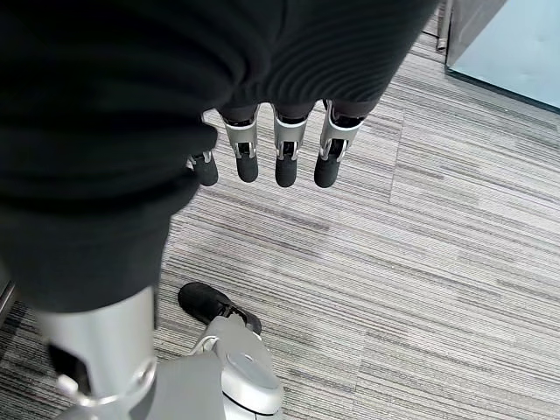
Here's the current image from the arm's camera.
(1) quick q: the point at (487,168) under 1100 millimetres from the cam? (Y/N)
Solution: Y.
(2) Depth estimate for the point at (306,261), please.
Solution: Approximately 594 millimetres.
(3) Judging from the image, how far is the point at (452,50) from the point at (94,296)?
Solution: Approximately 1058 millimetres.
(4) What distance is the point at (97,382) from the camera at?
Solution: Approximately 81 millimetres.
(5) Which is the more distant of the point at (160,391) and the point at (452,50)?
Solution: The point at (452,50).
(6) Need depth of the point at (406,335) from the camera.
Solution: Approximately 561 millimetres.
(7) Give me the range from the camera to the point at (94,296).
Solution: Approximately 64 millimetres.
